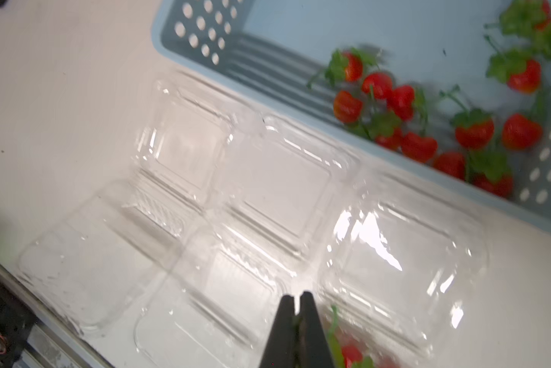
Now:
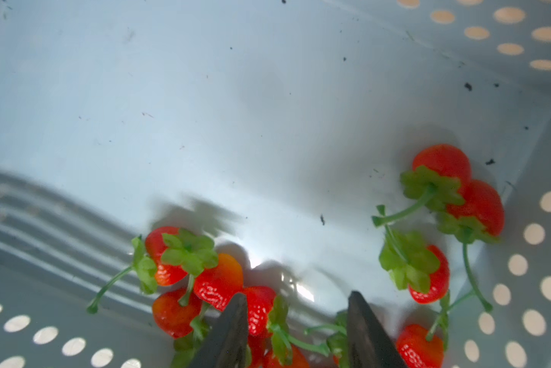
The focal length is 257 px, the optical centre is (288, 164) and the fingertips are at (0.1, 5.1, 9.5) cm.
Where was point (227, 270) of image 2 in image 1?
[384, 79]
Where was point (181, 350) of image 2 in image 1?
[350, 129]
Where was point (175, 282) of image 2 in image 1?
[353, 80]
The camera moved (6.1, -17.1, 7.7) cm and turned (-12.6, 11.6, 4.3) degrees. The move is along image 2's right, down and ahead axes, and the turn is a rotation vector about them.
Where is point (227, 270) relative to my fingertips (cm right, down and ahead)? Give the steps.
Match in image 1: (384, 79)
Lens distortion: small
Without the rotation = (384, 79) rotated by (12.6, -11.6, -4.3) degrees = (326, 11)
Parallax in y = 11 - 270 = -259 px
Pixels from centre = 11 - 164 = -153 px
Depth = (focal length × move down - pixels from centre × move ahead) / parallax = (257 × (-17.1) - (-153) × 7.7) / (-259) = (-4394.7 - (-1178.1)) / (-259) = -3216.6 / (-259) = 12.4 cm
Right of the camera ≈ -2.9 cm
Down from the camera ≈ 4.8 cm
Offset = (right, down, depth) - fingertips = (-2.9, 4.8, 12.4) - (0.1, 5.1, 9.5) = (-3.0, -0.3, 2.9) cm
Between the fingers? no
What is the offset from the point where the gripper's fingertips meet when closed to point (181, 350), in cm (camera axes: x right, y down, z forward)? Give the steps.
Match in image 1: (350, 129)
Lens distortion: small
Without the rotation = (350, 129) rotated by (12.6, -11.6, -4.3) degrees = (294, 68)
Parallax in y = 68 - 350 = -282 px
Pixels from centre = 68 - 164 = -96 px
Depth = (focal length × move down - pixels from centre × move ahead) / parallax = (257 × (-17.1) - (-96) × 7.7) / (-282) = (-4394.7 - (-739.2)) / (-282) = -3655.5 / (-282) = 13.0 cm
Right of the camera ≈ -5.4 cm
Down from the camera ≈ 8.8 cm
Offset = (right, down, depth) - fingertips = (-5.4, 8.8, 13.0) - (0.1, 5.1, 9.5) = (-5.5, 3.7, 3.5) cm
Between the fingers? no
